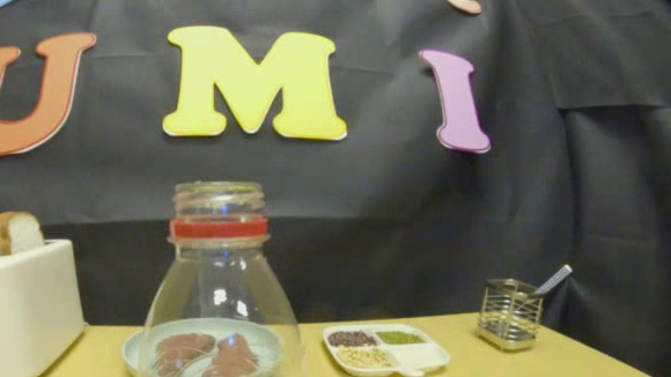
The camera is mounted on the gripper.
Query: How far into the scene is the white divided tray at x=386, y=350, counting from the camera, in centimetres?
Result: 44
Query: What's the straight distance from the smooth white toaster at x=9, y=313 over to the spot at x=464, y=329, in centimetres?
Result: 64
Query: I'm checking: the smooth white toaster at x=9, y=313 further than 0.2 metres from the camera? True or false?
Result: True.
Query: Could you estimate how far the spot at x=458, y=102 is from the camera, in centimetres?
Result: 83
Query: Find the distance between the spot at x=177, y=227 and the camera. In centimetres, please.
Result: 11
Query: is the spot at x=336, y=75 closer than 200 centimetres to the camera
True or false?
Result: True.
